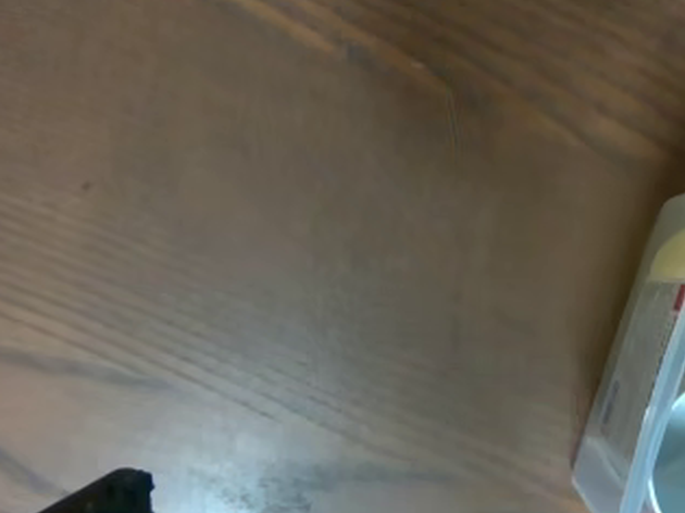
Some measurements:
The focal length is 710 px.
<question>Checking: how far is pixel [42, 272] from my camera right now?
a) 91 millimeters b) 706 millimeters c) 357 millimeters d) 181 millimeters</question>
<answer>c) 357 millimeters</answer>
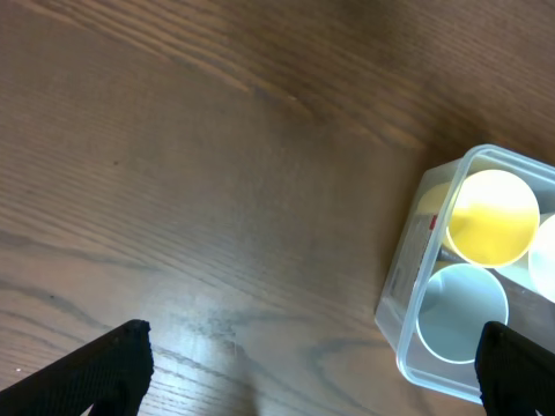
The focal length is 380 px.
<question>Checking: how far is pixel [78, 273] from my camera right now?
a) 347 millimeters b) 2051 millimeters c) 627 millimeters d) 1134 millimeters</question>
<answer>a) 347 millimeters</answer>
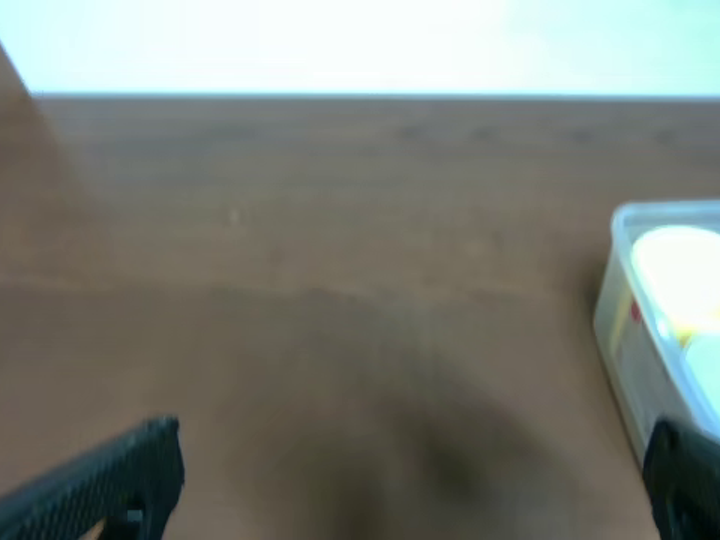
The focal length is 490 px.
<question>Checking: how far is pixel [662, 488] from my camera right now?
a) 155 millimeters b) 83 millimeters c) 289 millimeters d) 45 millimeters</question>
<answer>b) 83 millimeters</answer>
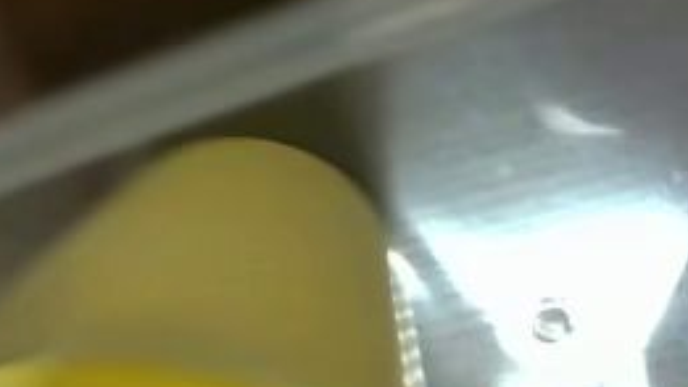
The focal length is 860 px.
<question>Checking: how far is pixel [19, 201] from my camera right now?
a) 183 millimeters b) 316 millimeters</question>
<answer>a) 183 millimeters</answer>
